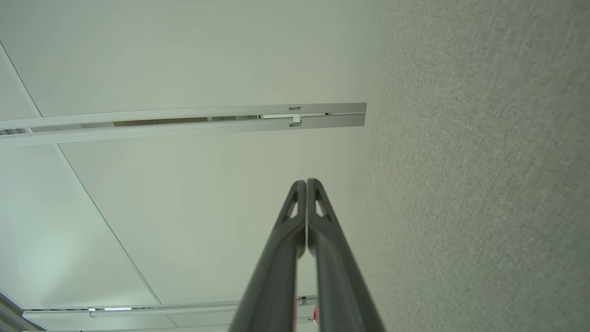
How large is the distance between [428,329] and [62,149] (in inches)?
41.84

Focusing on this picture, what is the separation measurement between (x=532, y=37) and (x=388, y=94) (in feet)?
0.599

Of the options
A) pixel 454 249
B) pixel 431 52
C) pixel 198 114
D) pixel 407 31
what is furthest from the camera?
pixel 198 114

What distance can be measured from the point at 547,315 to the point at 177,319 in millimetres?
1604

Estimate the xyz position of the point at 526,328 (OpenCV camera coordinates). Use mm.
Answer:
(137, 96, 130)

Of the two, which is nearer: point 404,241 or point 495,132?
point 495,132

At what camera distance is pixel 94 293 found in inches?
45.79

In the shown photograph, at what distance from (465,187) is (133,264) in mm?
1302

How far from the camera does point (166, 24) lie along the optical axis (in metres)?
0.605

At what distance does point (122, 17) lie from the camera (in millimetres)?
594

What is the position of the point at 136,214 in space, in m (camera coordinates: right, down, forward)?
(-0.608, 0.187, 0.918)

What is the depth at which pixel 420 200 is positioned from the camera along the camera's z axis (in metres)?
0.231

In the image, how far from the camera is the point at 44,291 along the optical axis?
115.4 centimetres

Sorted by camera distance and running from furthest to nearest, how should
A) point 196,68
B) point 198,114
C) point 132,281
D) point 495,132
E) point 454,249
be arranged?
point 132,281
point 198,114
point 196,68
point 454,249
point 495,132

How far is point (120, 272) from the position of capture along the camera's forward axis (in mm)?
1083

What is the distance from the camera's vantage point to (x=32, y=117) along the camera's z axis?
719 mm

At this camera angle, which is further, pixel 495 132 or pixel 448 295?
pixel 448 295

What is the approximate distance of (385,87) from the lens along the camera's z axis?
0.314m

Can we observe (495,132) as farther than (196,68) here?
No

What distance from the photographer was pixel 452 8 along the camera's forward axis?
6.97 inches

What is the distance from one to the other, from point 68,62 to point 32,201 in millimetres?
582

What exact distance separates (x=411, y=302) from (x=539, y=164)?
20.3 centimetres

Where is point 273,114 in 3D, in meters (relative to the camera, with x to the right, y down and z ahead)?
(-0.064, -0.156, 0.736)
